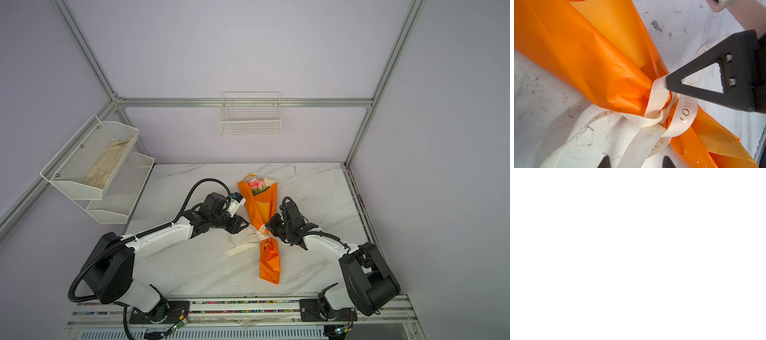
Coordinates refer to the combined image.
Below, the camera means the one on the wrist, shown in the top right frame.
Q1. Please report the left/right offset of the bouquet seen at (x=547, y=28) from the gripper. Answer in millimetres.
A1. left 76

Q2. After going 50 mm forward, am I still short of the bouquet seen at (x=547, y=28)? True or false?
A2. True.

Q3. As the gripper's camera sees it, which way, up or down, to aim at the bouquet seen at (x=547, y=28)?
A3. up

